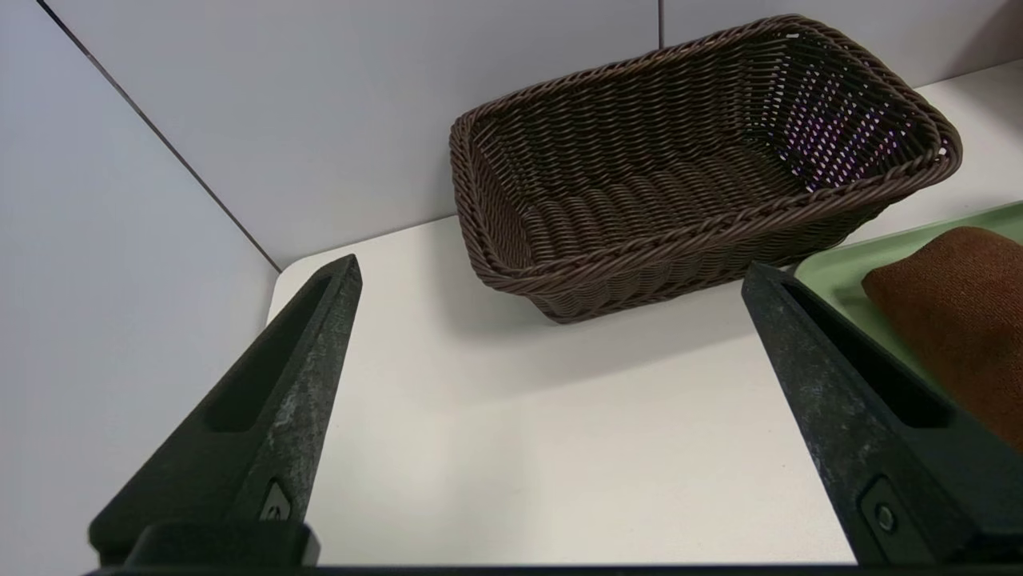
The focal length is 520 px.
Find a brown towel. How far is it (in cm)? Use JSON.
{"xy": [946, 293], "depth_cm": 28.3}
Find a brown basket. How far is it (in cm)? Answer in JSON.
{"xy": [694, 161], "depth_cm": 45.8}
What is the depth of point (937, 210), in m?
0.379
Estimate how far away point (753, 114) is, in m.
0.443
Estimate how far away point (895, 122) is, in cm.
32.5
